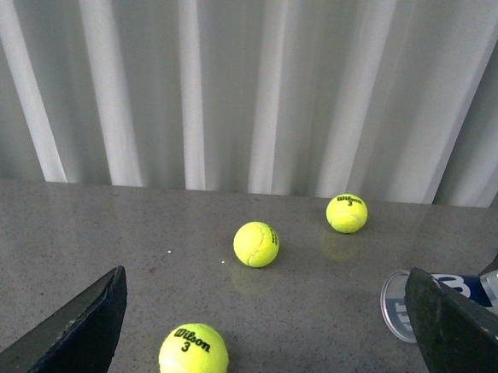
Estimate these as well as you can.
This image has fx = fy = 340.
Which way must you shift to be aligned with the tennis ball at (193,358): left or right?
Looks like left.
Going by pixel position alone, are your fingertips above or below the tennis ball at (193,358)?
The fingertips appear above the tennis ball at (193,358) in the image.
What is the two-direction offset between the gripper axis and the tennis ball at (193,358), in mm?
Move the gripper 44 millimetres left and 206 millimetres down.
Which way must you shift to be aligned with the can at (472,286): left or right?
Looks like right.
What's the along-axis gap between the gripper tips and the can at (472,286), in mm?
The can at (472,286): 158 millimetres.
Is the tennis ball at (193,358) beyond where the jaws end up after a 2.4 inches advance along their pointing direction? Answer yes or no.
Yes.
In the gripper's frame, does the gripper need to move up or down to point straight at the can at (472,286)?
In the tool frame, the vertical direction toward the can at (472,286) is down.
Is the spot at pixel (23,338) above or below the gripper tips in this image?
In the image, the spot at pixel (23,338) is below the gripper tips.
